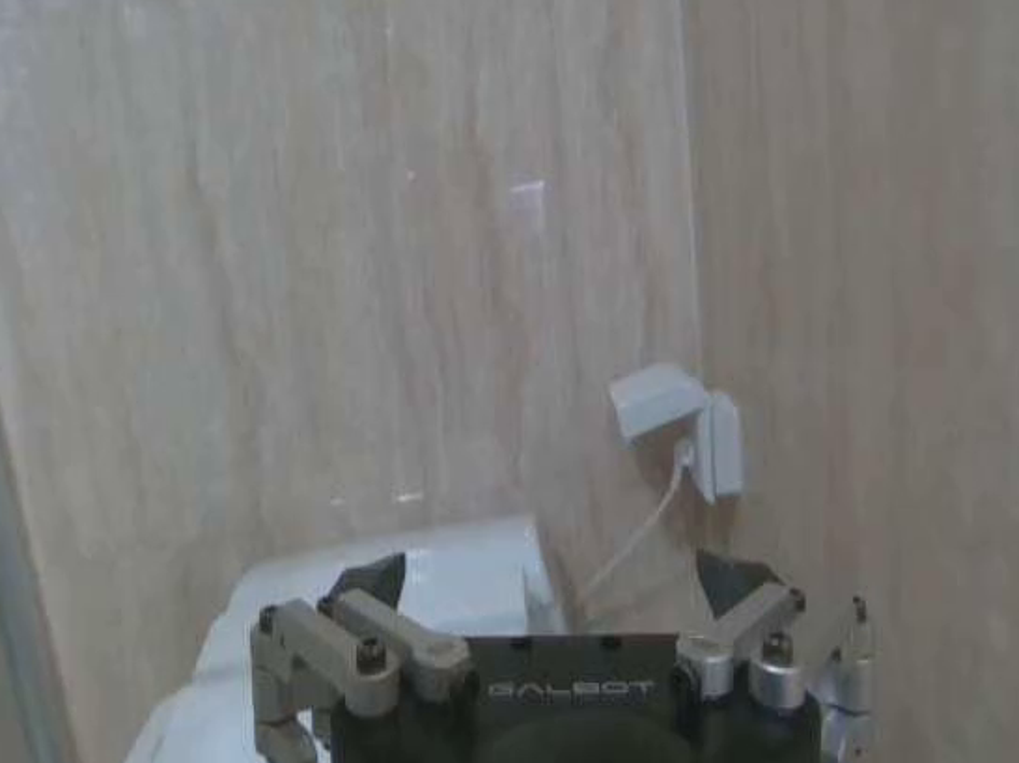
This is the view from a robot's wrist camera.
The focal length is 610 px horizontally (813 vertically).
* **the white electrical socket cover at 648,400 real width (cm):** 10.5
